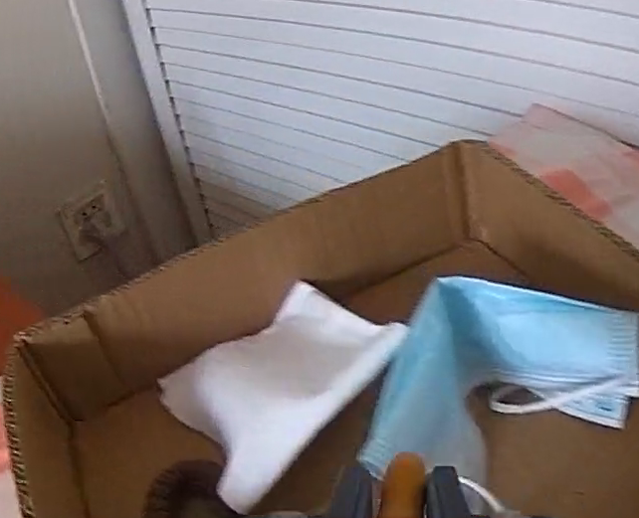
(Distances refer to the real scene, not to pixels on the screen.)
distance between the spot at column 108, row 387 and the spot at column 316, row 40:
45 cm
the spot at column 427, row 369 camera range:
27 cm
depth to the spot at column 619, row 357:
26 cm
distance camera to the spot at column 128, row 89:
96 cm
